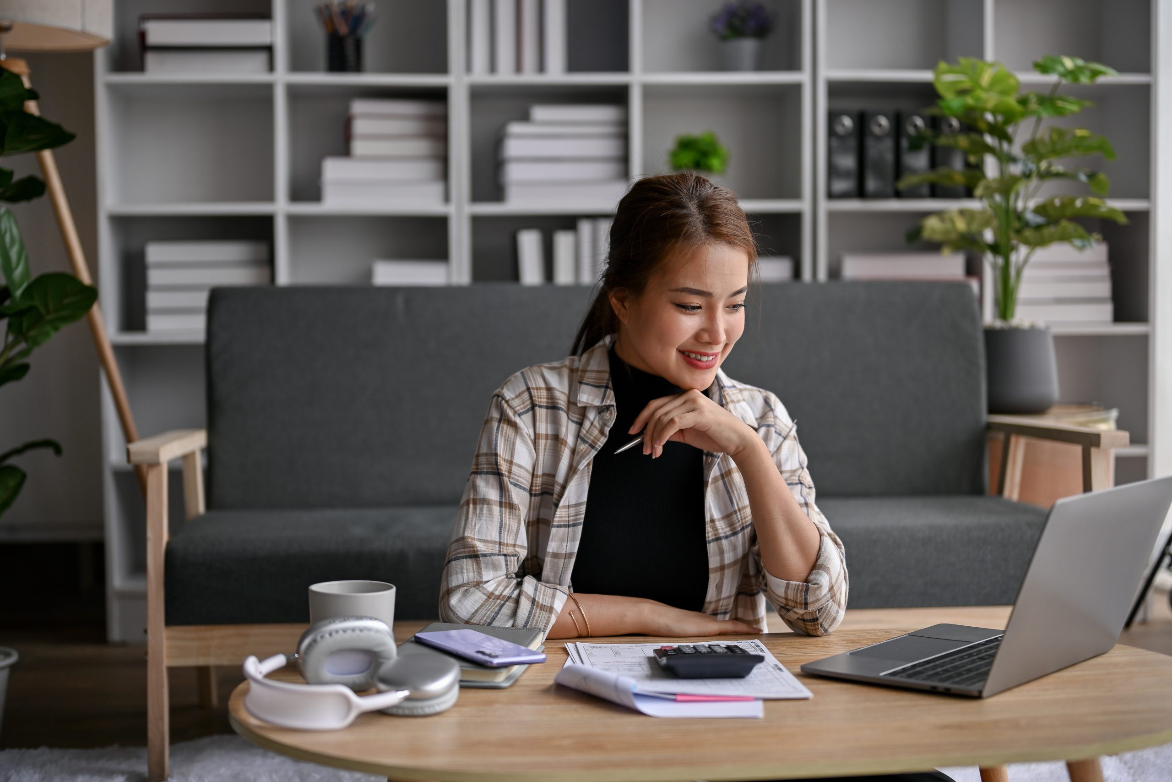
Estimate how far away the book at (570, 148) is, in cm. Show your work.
Opposite edges: (499, 148), (626, 148)
True size ≈ 39.7 cm
Size in pixels = 626 − 499 = 127 px
Focal length ≈ 1010 px
Distance = focal length × true size / size in pixels = 1010 × 39.7 / 127 = 315.7 cm
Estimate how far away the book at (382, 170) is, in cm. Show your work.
Opposite edges: (322, 168), (443, 168)
True size ≈ 37.8 cm
Size in pixels = 443 − 322 = 121 px
Distance = focal length × true size / size in pixels = 1010 × 37.8 / 121 = 315.5 cm
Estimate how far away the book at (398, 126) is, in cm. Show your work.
Opposite edges: (350, 126), (446, 126)
True size ≈ 30.1 cm
Size in pixels = 446 − 350 = 96 px
Distance = focal length × true size / size in pixels = 1010 × 30.1 / 96 = 316.7 cm
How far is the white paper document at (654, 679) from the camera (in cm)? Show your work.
Opposite edges: (565, 665), (783, 666)
True size ≈ 19.9 cm
Size in pixels = √((783 − 565)² + (666 − 665)²) = 218 px
Distance = focal length × true size / size in pixels = 1010 × 19.9 / 218 = 92.2 cm
